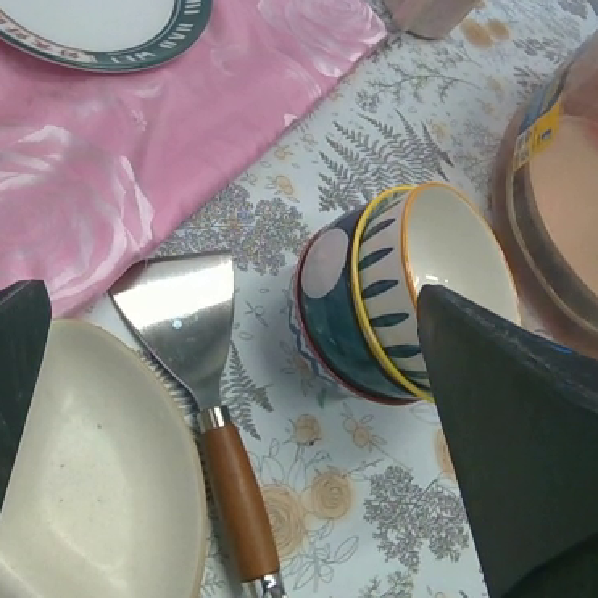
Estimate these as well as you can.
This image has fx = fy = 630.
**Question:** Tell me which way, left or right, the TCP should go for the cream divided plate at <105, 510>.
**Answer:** Left

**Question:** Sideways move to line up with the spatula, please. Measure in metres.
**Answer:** 0.038 meters to the left

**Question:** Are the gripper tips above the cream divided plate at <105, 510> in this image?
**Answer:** Yes

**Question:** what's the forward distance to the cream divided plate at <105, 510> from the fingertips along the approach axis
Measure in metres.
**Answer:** 0.006 meters

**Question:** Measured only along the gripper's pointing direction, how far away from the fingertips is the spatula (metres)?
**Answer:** 0.128 meters

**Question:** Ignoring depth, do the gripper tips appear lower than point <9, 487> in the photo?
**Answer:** No

